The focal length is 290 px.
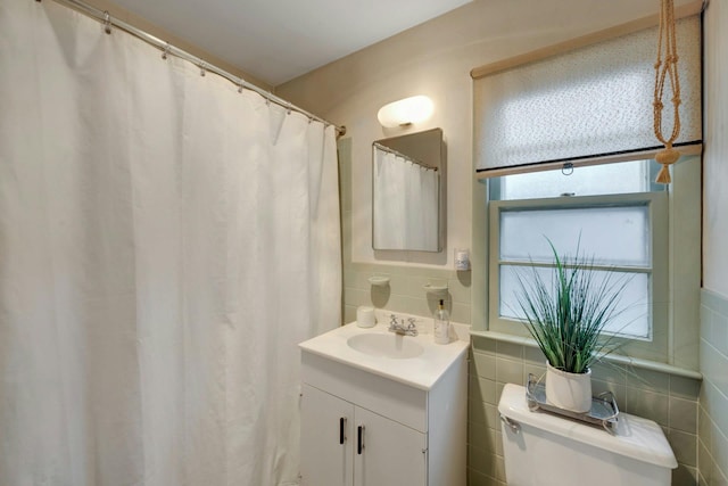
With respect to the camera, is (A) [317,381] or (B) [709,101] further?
(A) [317,381]

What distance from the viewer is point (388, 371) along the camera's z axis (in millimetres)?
1077

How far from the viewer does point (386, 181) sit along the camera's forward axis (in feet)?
5.40

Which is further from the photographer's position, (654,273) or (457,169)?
(457,169)

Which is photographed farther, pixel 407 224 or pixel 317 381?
pixel 407 224

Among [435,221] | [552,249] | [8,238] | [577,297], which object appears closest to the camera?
[8,238]

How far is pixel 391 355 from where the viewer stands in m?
1.48

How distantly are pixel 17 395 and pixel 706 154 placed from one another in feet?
6.90

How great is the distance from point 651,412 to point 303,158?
1.79 metres

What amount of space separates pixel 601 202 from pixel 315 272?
1.36 meters

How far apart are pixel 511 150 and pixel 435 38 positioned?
73 cm

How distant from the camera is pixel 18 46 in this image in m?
0.76

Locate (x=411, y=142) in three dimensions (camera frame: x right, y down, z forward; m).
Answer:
(0.25, -0.53, 1.52)

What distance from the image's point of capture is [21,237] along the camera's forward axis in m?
0.78

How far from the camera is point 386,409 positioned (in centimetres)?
110

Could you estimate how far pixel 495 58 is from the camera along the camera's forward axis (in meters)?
1.28

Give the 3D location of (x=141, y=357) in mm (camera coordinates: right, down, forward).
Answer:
(-762, 393, 986)

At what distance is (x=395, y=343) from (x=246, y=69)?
1969 millimetres

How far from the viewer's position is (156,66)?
1024 mm

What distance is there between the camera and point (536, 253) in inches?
50.1

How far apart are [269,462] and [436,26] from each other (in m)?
2.30

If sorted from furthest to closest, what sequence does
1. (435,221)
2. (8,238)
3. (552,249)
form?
(435,221), (552,249), (8,238)

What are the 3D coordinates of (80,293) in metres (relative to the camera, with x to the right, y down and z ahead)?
(-0.87, 0.15, 0.89)
